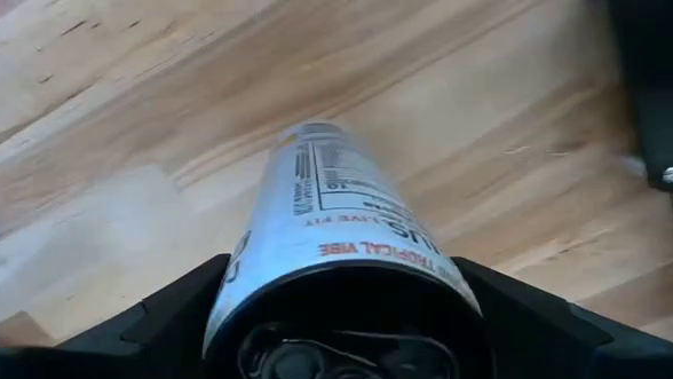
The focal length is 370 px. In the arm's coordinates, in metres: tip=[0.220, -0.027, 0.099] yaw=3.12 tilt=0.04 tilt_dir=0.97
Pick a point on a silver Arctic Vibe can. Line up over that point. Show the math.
Silver Arctic Vibe can: pixel (345, 326)
Going straight down, the gripper lands at: (350, 269)
Error right in the image ≈ -0.004 m
Error up in the image ≈ 0.013 m (measured in the arm's xy plane; from this camera angle, the point appears below the landing spot)
Image right, in the arm's axes = (cos(yaw), sin(yaw)) = (cos(3.12), sin(3.12)) = (-1.000, 0.022)
Image up, in the arm's axes = (-sin(yaw), cos(yaw)) = (-0.022, -1.000)
Move = error right × image right + error up × image up = -0.004 × (-1.000, 0.022) + 0.013 × (-0.022, -1.000) = (0.004, -0.013) m
New position = tip + move = (0.220, -0.027) + (0.004, -0.013) = (0.224, -0.040) m
Length of the move = √(0.004² + (-0.013)²) = 0.014 m
Already lined up (within 0.02 m)? 0.014 < 0.02, so yes
